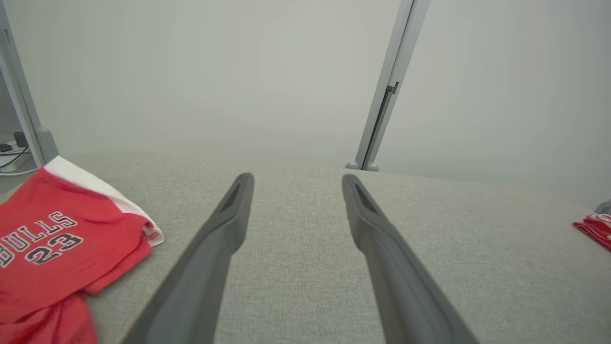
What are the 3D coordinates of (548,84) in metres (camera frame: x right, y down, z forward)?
(0.722, -0.240, 0.642)

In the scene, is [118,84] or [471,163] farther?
[471,163]

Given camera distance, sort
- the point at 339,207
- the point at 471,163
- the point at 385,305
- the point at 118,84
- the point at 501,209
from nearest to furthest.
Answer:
1. the point at 385,305
2. the point at 339,207
3. the point at 501,209
4. the point at 118,84
5. the point at 471,163

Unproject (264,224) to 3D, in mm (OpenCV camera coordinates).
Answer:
(-47, 70, 278)

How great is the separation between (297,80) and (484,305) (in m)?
0.585

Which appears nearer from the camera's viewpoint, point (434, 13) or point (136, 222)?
point (136, 222)

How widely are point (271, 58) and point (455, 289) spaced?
599mm

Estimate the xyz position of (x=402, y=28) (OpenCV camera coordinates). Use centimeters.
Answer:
(24.9, -34.7, 57.6)

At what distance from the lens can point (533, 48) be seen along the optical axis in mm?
594

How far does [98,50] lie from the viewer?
1.887 feet

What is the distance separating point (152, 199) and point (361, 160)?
0.606 meters

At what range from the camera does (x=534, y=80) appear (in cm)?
63.7

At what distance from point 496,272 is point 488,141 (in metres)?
0.635

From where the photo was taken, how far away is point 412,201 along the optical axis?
1.217 feet

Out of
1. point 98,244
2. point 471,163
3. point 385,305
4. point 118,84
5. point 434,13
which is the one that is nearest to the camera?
point 385,305

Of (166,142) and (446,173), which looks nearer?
(166,142)

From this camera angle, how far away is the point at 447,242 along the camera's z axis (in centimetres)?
29.1

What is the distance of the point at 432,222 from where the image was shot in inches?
12.79

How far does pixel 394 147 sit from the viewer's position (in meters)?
0.740

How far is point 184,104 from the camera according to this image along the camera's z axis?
2.138 feet

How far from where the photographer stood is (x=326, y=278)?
225 mm

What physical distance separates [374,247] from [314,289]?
16.6 centimetres

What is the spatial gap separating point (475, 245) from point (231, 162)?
38.7 centimetres
